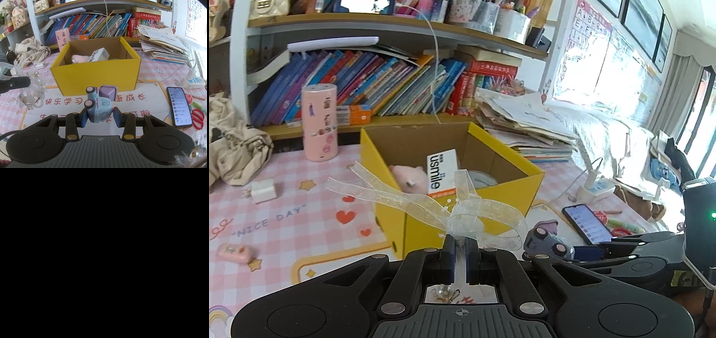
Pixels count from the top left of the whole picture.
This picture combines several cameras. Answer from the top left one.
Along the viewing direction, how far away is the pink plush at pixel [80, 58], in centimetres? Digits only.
33.4

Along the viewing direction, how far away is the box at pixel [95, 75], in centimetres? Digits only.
25.5

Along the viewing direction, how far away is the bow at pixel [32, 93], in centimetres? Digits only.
14.7

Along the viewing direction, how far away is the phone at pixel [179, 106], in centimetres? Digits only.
22.6

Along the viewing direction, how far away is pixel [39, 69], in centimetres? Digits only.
46.7

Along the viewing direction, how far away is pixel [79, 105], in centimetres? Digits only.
28.4

